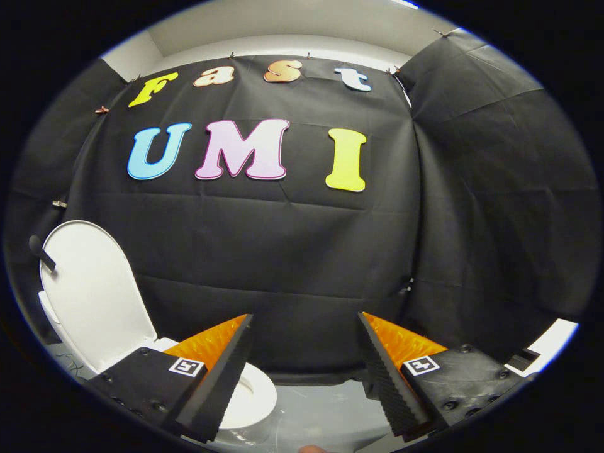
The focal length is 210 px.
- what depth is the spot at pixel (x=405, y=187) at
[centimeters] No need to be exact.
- 77cm.
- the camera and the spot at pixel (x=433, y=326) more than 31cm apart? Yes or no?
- Yes.
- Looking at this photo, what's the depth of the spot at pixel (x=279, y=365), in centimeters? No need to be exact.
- 69cm.
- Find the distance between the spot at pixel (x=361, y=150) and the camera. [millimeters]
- 795mm.
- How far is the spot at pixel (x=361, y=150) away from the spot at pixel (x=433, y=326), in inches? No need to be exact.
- 35in.
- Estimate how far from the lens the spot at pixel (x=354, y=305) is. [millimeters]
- 733mm.
